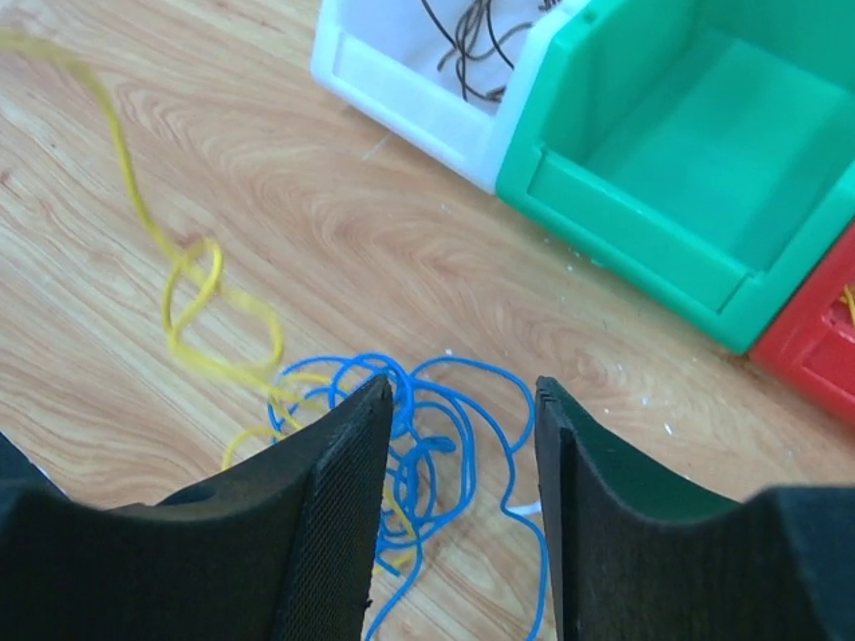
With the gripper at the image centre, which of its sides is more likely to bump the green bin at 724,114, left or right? Right.
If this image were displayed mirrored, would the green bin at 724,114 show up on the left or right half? Left.
